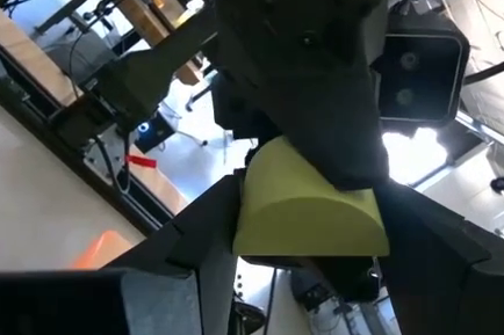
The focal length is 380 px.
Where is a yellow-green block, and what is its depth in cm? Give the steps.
Location: (306, 219)
Opposite edges: (243, 196), (373, 196)
Size in pixels = 373 − 243 = 130 px
Physical size ≈ 3.2 cm
Depth = focal length × physical size / size in pixels = 380 × 3.2 / 130 = 9.4 cm
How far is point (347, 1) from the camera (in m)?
0.109
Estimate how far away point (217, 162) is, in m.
3.664
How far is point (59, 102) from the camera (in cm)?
51.1
